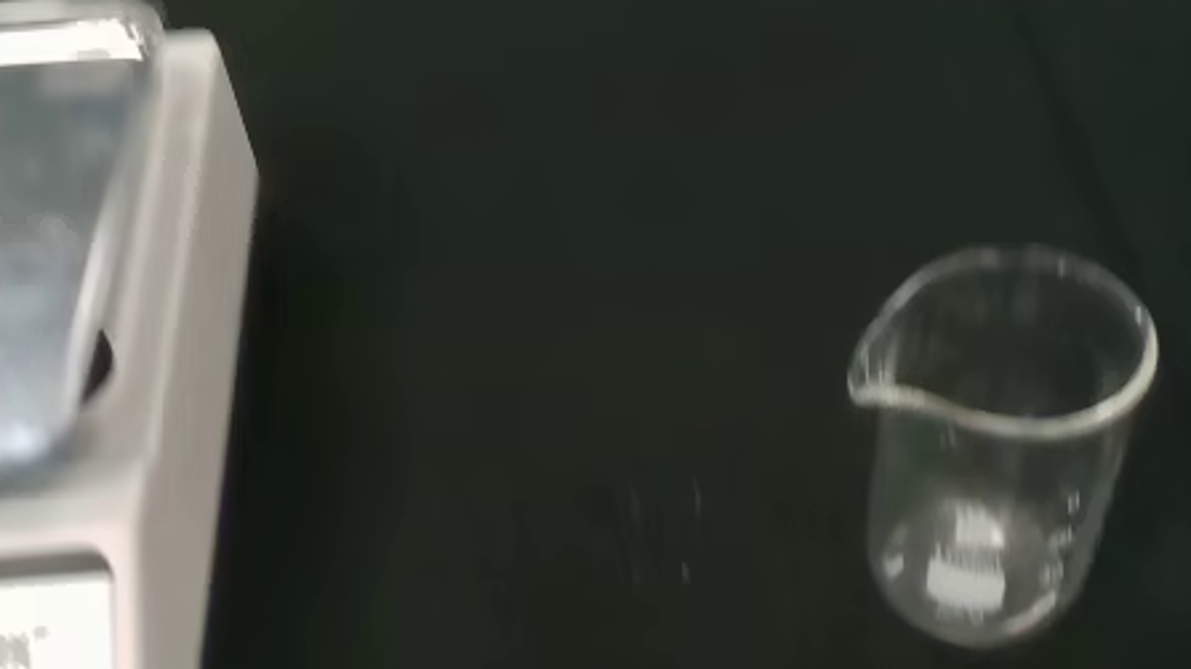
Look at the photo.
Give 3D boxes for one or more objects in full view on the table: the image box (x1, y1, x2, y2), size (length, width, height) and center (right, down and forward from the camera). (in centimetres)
1. clear glass beaker: [847, 248, 1159, 648]; [5.6, 5.2, 7.3]; [8.4, 2.7, 35.4] cm

